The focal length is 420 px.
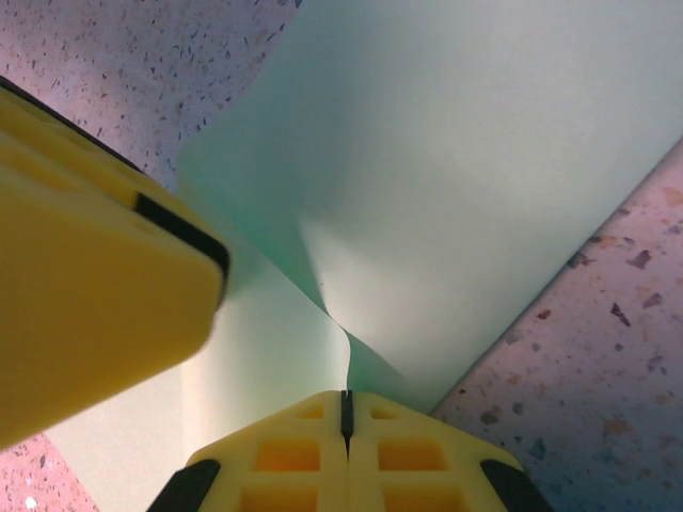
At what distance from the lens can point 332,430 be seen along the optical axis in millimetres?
72

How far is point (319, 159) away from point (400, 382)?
58 millimetres

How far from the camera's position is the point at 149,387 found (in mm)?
135

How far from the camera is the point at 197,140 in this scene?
5.17 inches

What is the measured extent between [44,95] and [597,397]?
235mm

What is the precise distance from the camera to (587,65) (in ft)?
0.254

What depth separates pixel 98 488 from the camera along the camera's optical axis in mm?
145

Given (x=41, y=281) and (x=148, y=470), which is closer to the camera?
(x=41, y=281)

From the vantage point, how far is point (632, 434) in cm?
7.0

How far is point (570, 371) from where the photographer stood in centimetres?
7.5

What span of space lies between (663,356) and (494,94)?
5.8 cm

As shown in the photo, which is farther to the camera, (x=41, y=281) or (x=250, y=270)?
(x=250, y=270)

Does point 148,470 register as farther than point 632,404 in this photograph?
Yes

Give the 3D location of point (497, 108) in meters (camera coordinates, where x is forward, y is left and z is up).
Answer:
(0.085, -0.032, 0.031)

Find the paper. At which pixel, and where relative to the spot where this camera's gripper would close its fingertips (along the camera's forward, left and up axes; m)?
(459,181), offset (-0.005, -0.023, 0.051)

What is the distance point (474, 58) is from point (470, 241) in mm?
39

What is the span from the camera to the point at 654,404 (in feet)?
0.226

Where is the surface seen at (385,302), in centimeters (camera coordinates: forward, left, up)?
(9.5, -1.0, -1.0)
